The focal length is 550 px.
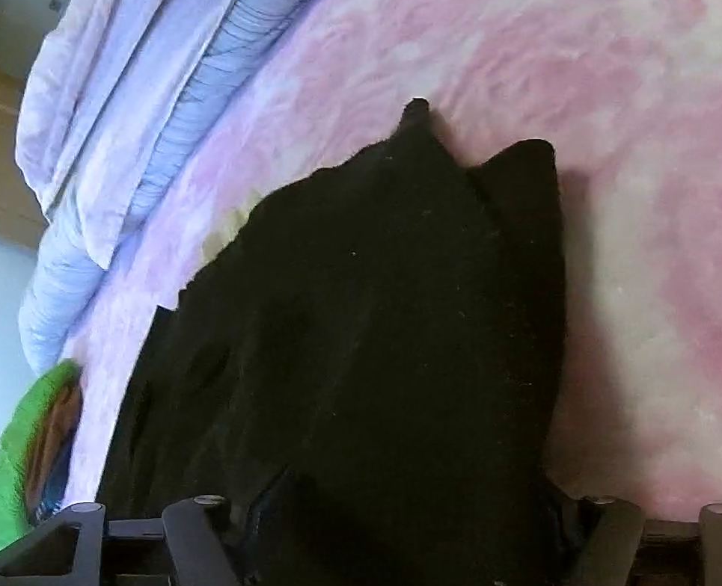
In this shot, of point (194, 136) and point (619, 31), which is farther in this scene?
point (194, 136)

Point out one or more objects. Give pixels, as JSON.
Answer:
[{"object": "black garment", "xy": [372, 333]}]

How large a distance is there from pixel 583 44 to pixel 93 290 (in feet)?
3.275

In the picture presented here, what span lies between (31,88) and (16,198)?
53.94 inches

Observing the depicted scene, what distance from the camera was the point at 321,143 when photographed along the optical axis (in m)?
0.372

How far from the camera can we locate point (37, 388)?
0.866 m

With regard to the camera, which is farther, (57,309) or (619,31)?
(57,309)

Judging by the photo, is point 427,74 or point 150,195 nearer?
point 427,74

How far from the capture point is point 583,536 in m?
0.084

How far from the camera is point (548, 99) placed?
0.639 ft

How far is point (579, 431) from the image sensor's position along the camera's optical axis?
0.431 ft

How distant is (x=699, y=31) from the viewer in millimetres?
145

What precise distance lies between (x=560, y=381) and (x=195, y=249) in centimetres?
45.7

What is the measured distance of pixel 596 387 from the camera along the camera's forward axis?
0.135 m

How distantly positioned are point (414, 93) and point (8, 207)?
1.931 meters

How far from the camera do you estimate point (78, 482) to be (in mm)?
684

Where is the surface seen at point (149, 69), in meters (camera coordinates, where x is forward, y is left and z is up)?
(0.585, 0.250, 0.266)

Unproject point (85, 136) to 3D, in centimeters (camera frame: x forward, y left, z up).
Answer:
(65.9, 36.7, 21.5)
